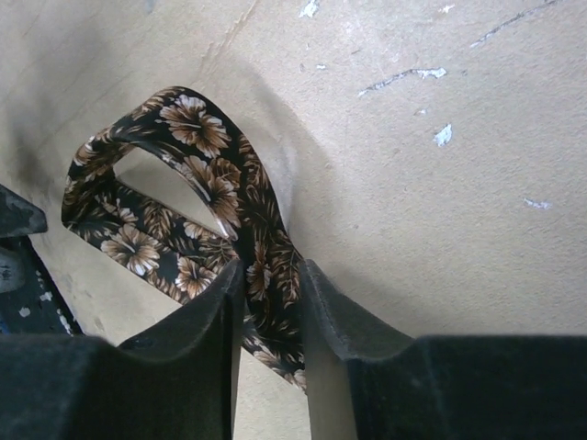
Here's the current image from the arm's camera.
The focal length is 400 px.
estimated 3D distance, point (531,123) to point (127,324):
216 millimetres
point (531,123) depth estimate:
128 millimetres
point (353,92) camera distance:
151 millimetres
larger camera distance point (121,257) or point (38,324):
point (38,324)
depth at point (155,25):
188 millimetres
